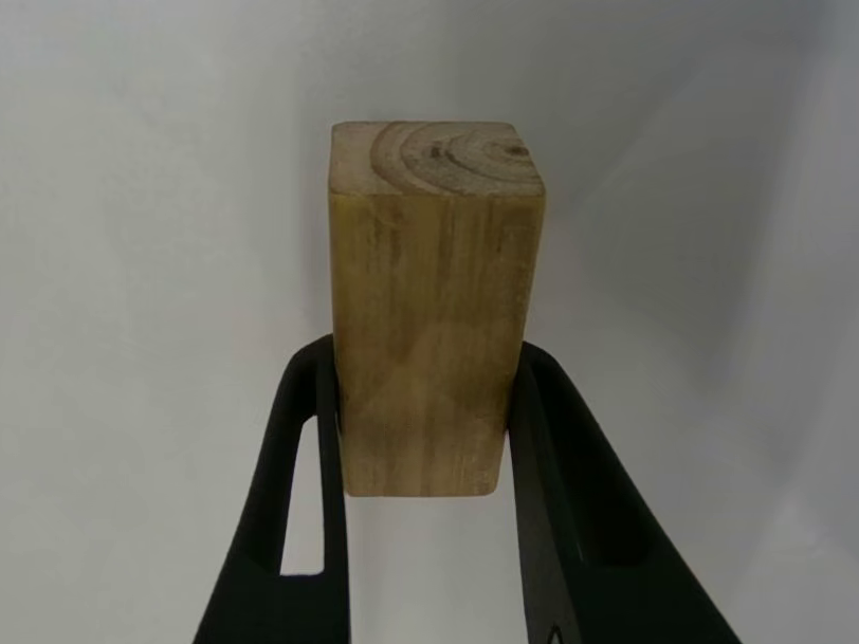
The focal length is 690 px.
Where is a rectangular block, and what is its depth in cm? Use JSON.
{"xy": [435, 181], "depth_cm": 9.3}
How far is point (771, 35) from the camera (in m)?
0.111
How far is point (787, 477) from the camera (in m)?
0.158
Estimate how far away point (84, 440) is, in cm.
17.8
